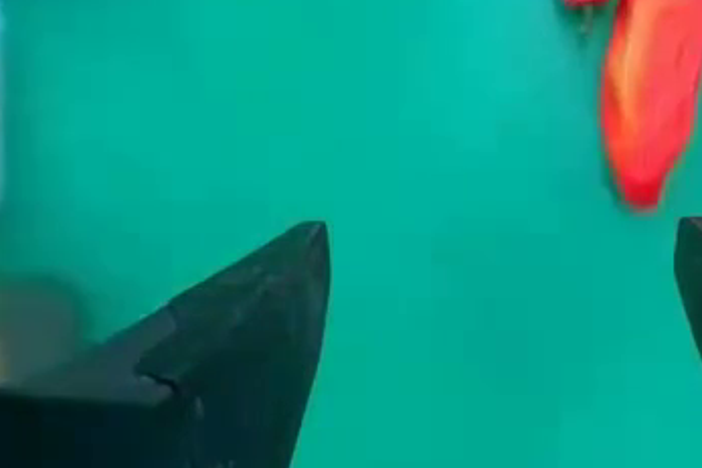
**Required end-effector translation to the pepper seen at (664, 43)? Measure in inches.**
3.2 right, 0.1 up, 6.4 forward

